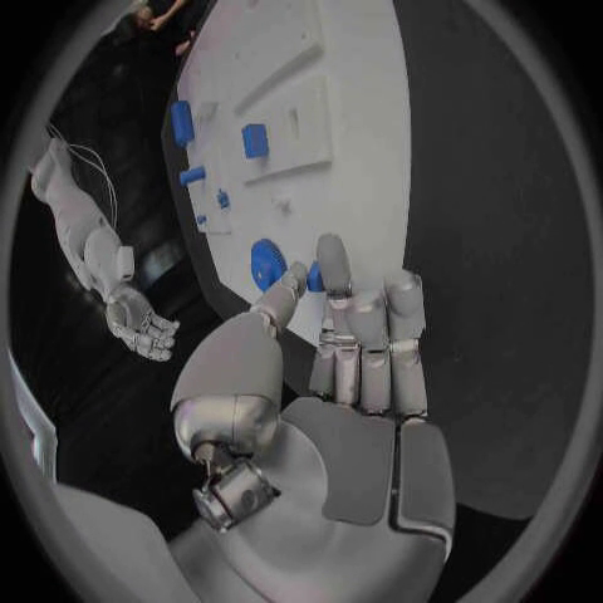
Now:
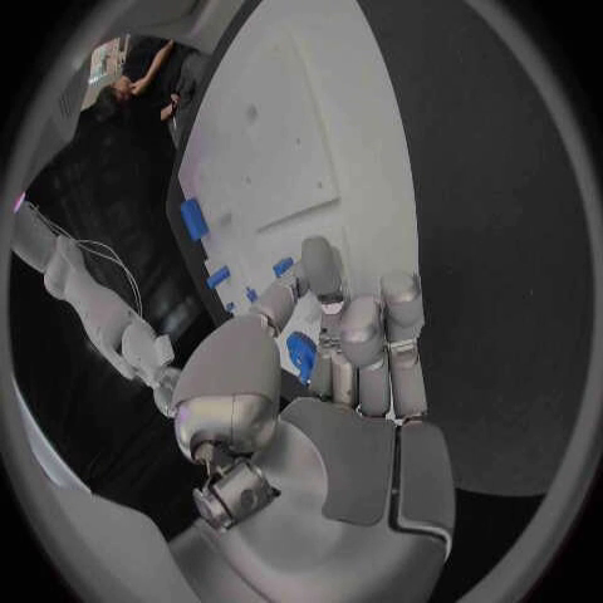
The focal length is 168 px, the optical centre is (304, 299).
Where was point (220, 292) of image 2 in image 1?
[196, 207]
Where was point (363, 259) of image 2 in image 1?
[348, 114]
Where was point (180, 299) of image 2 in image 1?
[162, 233]
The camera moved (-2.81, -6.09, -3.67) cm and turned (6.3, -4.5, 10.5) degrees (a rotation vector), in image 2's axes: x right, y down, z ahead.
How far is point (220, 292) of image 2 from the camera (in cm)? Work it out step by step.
Same point in image 1: (196, 207)
Lens distortion: too large to triangulate
Depth: about 33.1 cm
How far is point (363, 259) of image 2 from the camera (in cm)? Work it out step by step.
Same point in image 1: (348, 114)
Lens distortion: too large to triangulate
Depth: about 12.1 cm
